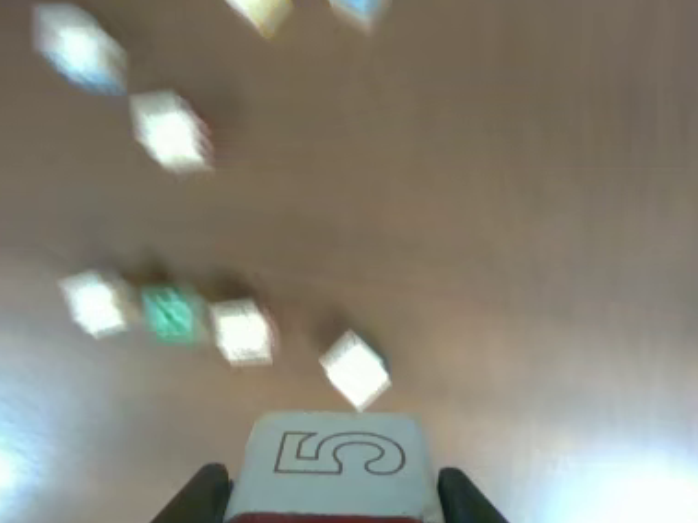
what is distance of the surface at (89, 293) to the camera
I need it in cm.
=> approximately 42.8 centimeters
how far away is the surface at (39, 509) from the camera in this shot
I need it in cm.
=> approximately 44.3 centimeters
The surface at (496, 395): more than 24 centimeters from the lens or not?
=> yes
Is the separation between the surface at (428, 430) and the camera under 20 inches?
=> yes
